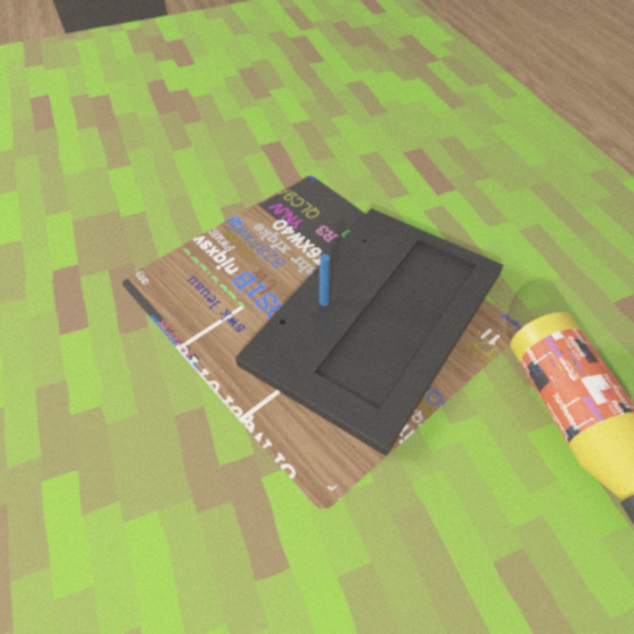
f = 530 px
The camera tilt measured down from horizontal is 53°.
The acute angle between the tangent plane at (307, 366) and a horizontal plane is 0°.
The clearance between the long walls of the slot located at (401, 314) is 5cm.
